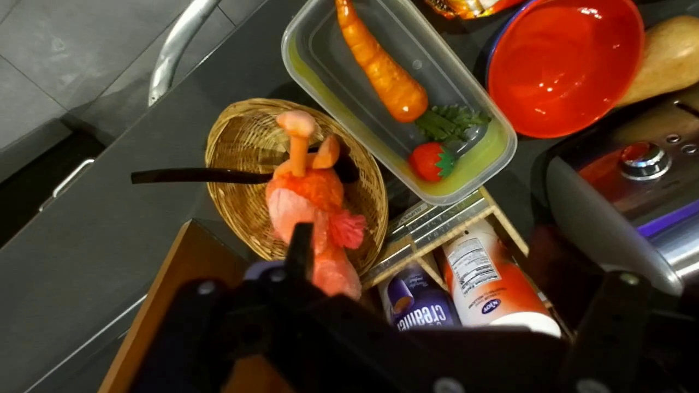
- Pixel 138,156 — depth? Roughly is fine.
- roughly 44 centimetres
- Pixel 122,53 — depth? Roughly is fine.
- roughly 113 centimetres
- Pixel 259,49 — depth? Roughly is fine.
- roughly 39 centimetres
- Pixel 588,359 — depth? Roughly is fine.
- roughly 8 centimetres
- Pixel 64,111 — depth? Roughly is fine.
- roughly 121 centimetres
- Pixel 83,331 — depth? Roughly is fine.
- roughly 58 centimetres
